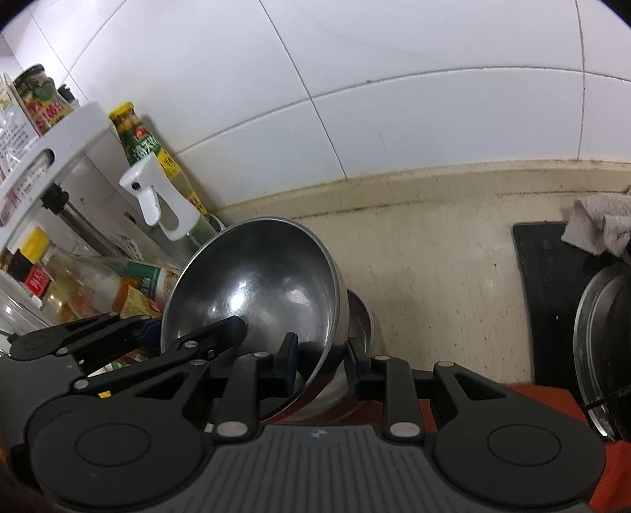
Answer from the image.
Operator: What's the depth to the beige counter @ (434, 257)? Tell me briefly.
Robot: I'd say 31.5 centimeters.
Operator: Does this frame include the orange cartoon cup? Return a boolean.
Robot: false
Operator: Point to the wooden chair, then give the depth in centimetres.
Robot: I don't see the wooden chair anywhere in the frame.
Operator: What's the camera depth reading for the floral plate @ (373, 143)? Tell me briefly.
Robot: I don't see a floral plate.
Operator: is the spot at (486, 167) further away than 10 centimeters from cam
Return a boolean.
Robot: true
